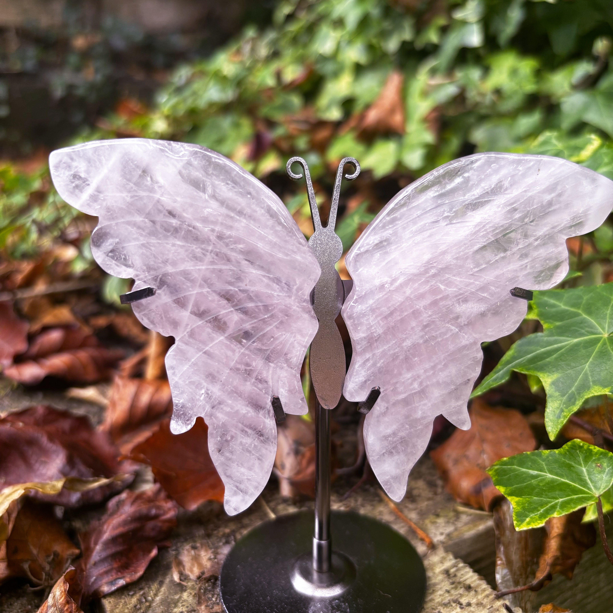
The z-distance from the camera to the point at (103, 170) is 240mm.
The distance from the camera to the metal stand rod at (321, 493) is 280mm.
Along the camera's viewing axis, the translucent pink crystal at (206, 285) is 248mm out.
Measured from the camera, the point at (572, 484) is 270mm away.
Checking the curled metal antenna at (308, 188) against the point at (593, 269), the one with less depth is the curled metal antenna at (308, 188).
